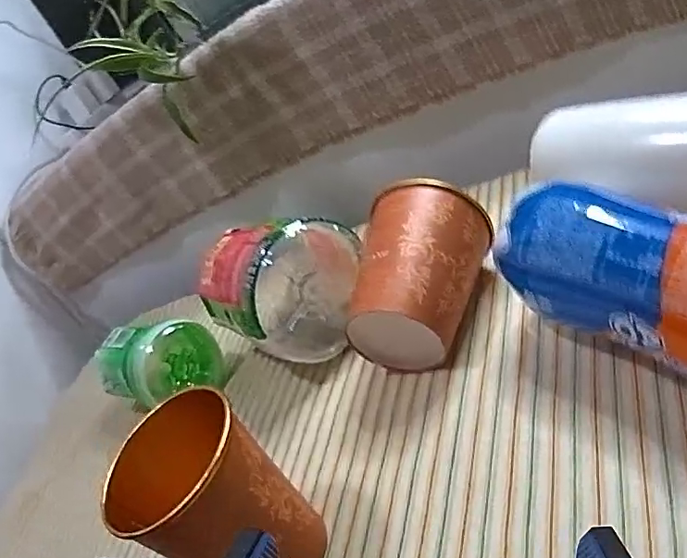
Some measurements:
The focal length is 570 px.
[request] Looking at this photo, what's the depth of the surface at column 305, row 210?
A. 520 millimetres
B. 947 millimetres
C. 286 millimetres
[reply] A
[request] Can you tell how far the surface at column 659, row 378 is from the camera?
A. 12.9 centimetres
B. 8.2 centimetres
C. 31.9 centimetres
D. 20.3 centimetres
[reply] D
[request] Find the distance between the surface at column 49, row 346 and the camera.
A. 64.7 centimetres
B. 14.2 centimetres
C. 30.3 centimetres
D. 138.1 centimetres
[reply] A
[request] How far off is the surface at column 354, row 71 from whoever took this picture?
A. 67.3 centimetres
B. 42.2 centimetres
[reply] B
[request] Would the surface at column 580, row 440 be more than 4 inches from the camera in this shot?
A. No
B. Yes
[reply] B
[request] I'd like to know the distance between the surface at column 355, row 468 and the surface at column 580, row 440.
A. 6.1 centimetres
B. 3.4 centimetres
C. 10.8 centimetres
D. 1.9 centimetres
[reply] C
